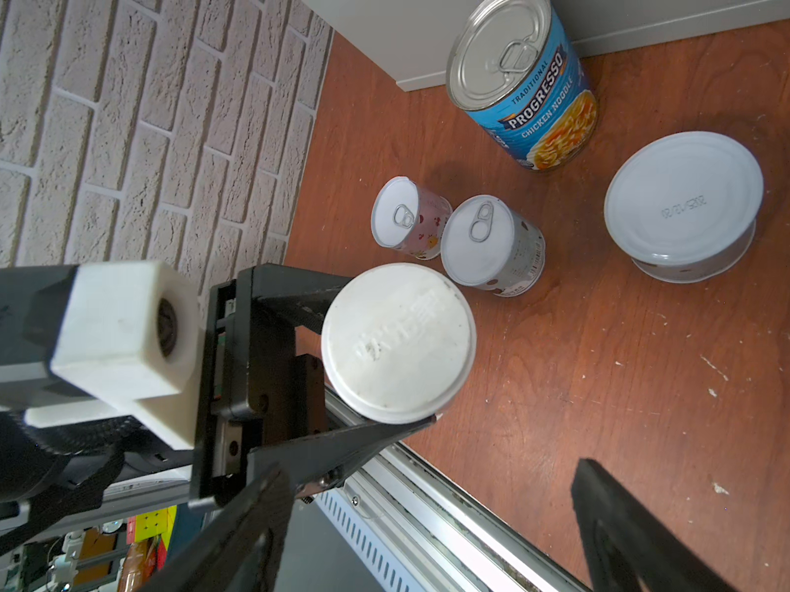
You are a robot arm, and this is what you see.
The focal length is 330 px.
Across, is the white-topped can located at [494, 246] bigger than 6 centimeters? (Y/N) Y
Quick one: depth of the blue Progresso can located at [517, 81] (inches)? about 8.9 inches
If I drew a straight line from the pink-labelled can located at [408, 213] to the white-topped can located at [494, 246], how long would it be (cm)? about 11.5 centimeters
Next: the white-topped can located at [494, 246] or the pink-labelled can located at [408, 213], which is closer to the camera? the white-topped can
